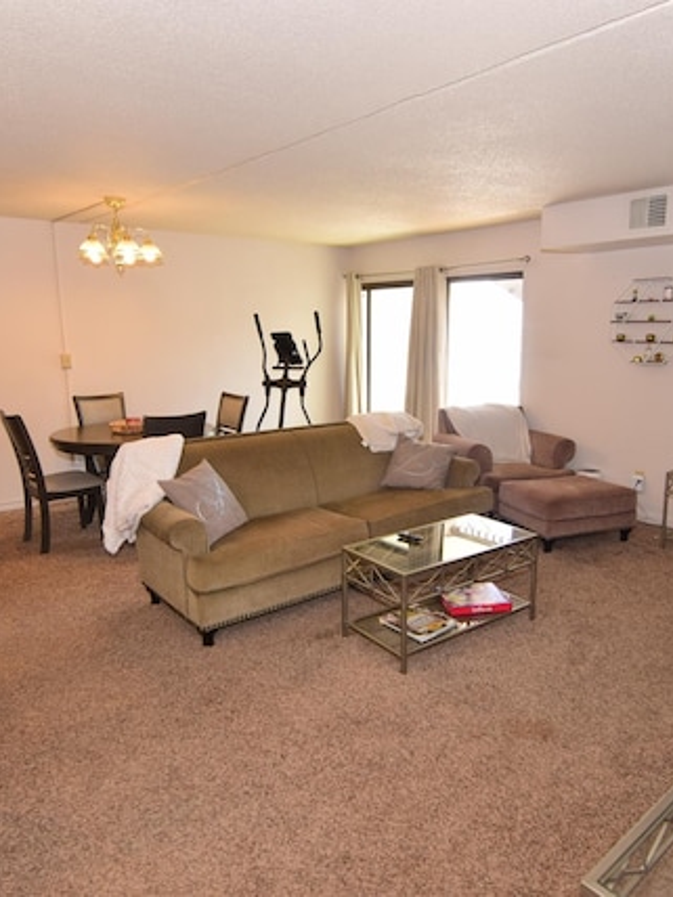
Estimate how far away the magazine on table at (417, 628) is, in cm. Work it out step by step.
Opposite edges: (379, 617), (464, 625)
True span ≈ 40.4 cm
Span in pixels = √((464 − 379)² + (625 − 617)²) = 85 px
Focal length ≈ 650 px
Distance = focal length × true span ÷ span in pixels = 650 × 40.4 ÷ 85 = 308.9 cm
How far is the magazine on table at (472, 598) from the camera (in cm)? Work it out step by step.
Opposite edges: (441, 604), (510, 596)
True span ≈ 33.7 cm
Span in pixels = √((510 − 441)² + (604 − 596)²) = 69 px
Distance = focal length × true span ÷ span in pixels = 650 × 33.7 ÷ 69 = 317.5 cm
